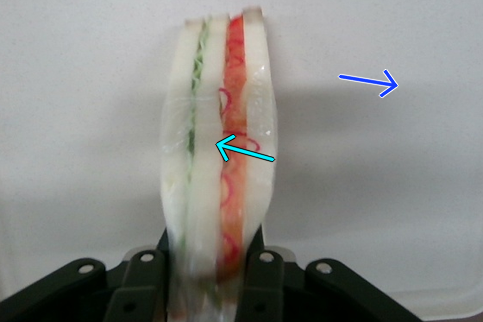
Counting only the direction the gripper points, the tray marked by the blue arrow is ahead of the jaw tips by 69 millimetres.
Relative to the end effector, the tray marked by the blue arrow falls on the right.
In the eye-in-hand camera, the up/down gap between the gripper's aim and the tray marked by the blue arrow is 67 millimetres up.
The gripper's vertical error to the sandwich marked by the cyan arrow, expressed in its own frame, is 48 millimetres up.
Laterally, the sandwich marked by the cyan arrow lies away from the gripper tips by 3 millimetres to the right.
